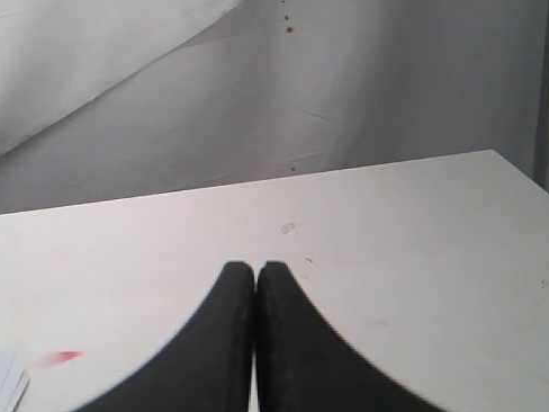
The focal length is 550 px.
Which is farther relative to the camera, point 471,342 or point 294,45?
point 294,45

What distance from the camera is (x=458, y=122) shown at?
0.990 meters

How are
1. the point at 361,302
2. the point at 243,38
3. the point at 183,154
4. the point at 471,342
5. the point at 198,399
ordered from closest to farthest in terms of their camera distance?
the point at 198,399, the point at 471,342, the point at 361,302, the point at 243,38, the point at 183,154

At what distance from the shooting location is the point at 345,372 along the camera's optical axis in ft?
0.247

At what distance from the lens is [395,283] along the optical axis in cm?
49.2

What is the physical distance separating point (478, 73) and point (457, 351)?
26.36 inches

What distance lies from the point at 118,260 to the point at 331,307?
232mm

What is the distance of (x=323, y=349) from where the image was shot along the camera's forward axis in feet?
0.268

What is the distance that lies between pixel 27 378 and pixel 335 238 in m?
0.305

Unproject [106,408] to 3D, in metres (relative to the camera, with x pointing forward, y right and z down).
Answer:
(0.063, -0.019, 0.022)

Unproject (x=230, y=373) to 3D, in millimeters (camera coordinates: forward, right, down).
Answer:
(74, -6, 22)

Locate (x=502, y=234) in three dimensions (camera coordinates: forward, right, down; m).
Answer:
(0.549, 0.217, 0.027)

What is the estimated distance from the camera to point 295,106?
946 mm

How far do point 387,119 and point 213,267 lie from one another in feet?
1.797

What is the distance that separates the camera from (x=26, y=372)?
16.93 inches

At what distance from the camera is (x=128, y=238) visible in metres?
0.609

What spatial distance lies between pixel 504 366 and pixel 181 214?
1.250ft

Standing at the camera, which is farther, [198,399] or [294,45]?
[294,45]

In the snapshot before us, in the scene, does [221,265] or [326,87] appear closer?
[221,265]

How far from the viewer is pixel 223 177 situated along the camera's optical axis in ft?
3.275

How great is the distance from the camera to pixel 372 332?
0.437 m

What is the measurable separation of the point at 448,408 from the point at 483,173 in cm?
37.9

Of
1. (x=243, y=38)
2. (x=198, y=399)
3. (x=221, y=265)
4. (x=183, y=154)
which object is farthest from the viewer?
(x=183, y=154)
